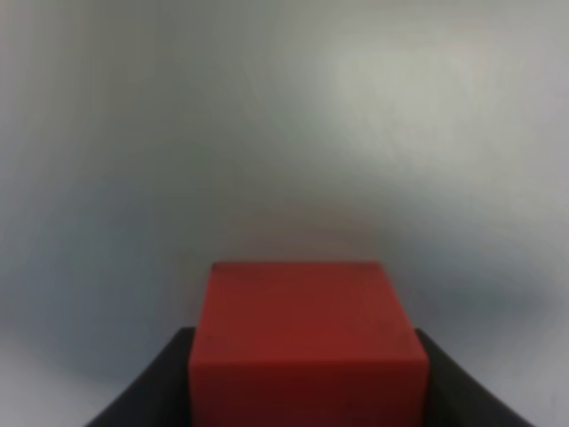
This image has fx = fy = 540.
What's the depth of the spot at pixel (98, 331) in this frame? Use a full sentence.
In this image, the depth of the spot at pixel (98, 331) is roughly 13.2cm.
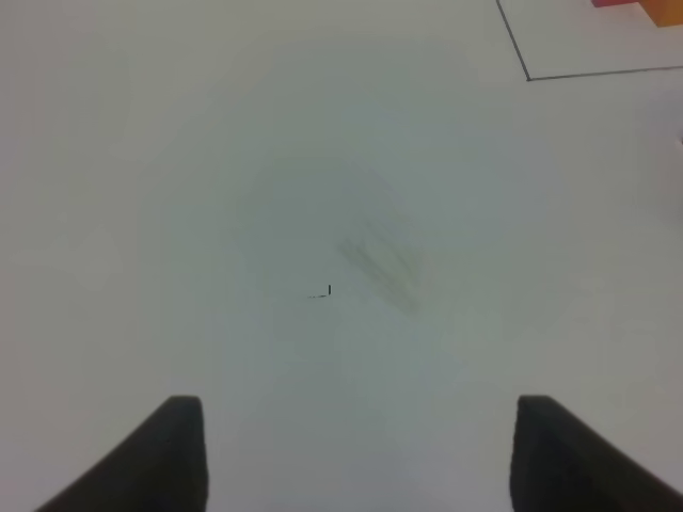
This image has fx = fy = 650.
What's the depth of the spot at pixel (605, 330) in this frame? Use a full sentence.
In this image, the depth of the spot at pixel (605, 330) is roughly 39.3cm.
